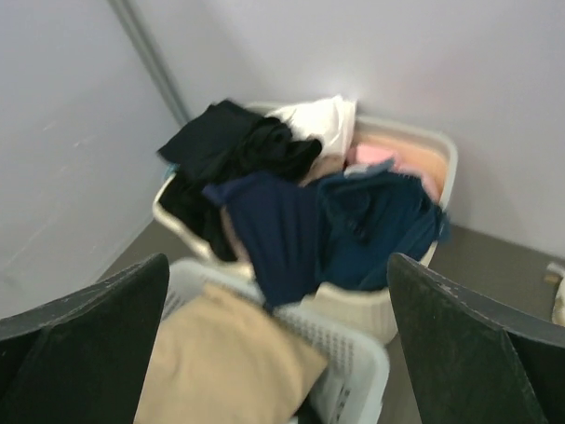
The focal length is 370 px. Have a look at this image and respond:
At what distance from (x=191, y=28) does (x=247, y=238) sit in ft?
1.359

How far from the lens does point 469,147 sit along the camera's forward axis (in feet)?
1.576

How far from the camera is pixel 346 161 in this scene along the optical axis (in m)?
0.503

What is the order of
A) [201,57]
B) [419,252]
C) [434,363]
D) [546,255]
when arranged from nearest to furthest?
[434,363]
[419,252]
[546,255]
[201,57]

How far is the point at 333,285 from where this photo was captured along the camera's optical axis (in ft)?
1.236

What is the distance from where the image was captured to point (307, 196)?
43.1 centimetres

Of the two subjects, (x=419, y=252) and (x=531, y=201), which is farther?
(x=531, y=201)

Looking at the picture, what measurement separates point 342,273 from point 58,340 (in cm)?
31.9

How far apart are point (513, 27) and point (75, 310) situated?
17.06 inches

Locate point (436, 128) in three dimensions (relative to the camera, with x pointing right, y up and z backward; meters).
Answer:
(0.206, 0.113, -0.485)

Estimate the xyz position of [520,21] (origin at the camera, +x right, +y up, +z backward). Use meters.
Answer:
(0.230, 0.183, -0.344)

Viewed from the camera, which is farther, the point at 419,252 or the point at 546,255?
the point at 546,255

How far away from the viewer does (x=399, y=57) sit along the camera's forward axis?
441 mm

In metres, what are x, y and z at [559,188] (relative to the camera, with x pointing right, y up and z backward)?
(0.350, 0.029, -0.451)

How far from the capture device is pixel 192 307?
0.518 meters

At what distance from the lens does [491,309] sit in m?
0.090

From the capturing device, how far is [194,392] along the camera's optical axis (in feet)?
1.407

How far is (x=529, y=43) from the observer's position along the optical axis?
35.3cm

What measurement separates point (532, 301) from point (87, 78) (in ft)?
2.646

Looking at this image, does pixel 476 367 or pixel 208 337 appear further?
pixel 208 337

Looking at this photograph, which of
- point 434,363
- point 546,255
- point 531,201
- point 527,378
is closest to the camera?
point 527,378

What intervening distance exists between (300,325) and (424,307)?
383 millimetres
